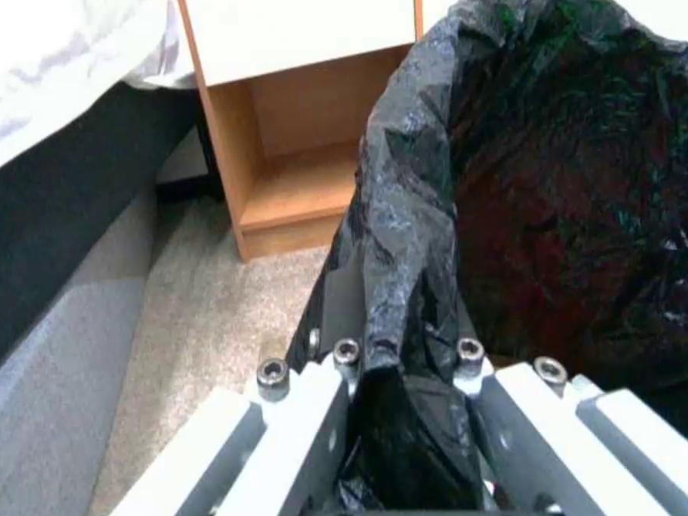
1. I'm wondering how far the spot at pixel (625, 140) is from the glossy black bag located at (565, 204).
approximately 34 mm
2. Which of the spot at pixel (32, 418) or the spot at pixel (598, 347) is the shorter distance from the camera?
the spot at pixel (598, 347)
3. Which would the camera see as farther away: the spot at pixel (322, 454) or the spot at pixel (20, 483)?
the spot at pixel (20, 483)
